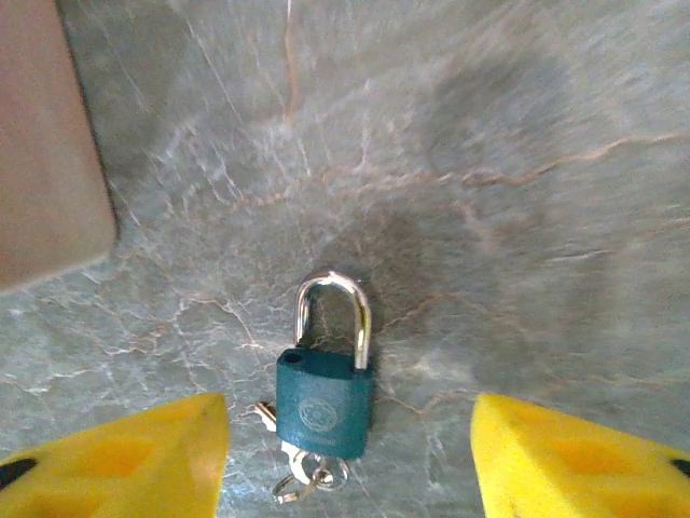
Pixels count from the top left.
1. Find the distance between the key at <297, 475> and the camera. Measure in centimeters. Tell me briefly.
Measured from the camera, the key at <297, 475> is 12 cm away.
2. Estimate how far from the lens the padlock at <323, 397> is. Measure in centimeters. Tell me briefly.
Looking through the camera, the padlock at <323, 397> is about 10 cm away.
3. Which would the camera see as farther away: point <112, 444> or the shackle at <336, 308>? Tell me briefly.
Comparing the shackle at <336, 308> and point <112, 444>, the more distant object is the shackle at <336, 308>.
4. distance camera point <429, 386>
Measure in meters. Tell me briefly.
The distance between the lens and point <429, 386> is 0.11 m.
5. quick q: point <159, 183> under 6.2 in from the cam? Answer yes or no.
yes
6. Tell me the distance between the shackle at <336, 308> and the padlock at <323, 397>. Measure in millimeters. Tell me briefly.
As the crow flies, the shackle at <336, 308> to the padlock at <323, 397> is 22 mm.
